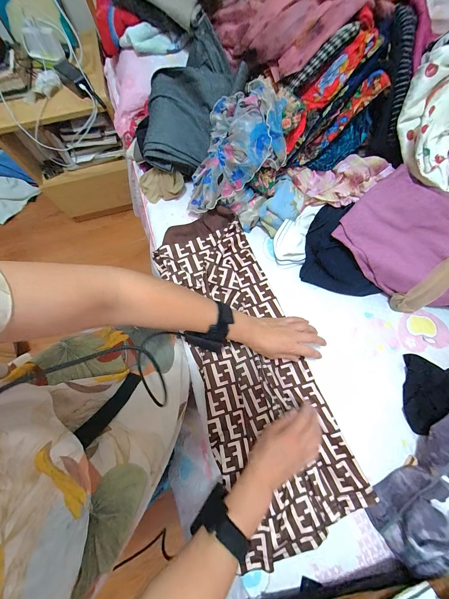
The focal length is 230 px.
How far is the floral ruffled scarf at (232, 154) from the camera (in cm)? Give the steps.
Edge pixels: (259, 77), (224, 202)
Real size ≈ 29.5 cm
Apparent size = sqrt((259 - 224)^2 + (202 - 77)^2) = 130 px
Depth = focal length * real size / apparent size = 230 * 29.5 / 130 = 52.2 cm
